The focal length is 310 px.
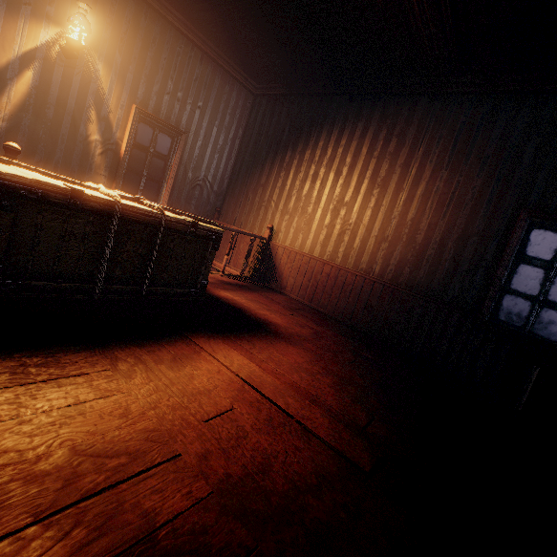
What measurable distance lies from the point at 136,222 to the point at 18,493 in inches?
85.4

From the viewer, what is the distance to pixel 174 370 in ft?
6.71

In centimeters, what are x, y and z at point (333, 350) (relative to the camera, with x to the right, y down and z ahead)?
(63, 81, 353)

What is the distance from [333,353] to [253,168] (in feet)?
15.1

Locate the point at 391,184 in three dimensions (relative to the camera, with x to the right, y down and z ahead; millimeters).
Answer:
(1791, -1492, 4817)

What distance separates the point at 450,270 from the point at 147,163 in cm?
529

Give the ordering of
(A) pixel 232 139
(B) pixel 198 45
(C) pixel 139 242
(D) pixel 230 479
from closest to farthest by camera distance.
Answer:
(D) pixel 230 479 → (C) pixel 139 242 → (B) pixel 198 45 → (A) pixel 232 139

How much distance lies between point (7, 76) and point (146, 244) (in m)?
3.18

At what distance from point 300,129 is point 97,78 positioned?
345 cm

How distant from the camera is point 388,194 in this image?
190 inches

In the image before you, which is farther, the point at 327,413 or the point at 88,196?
the point at 88,196

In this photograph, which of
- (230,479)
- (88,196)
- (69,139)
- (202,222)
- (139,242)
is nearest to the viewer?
(230,479)

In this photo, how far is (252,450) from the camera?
158 cm

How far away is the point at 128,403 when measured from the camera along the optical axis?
1601 millimetres

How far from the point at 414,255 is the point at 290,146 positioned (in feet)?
10.6

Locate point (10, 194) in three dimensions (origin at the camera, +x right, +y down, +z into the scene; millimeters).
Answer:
(-1811, -569, 2029)

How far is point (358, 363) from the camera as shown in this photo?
133 inches

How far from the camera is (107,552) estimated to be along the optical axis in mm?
957

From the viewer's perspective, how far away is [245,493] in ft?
4.33

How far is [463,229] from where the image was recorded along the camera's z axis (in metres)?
4.21

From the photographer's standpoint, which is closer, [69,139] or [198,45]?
[69,139]

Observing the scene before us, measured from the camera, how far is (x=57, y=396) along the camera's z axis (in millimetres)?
1486

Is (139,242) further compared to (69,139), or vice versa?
(69,139)
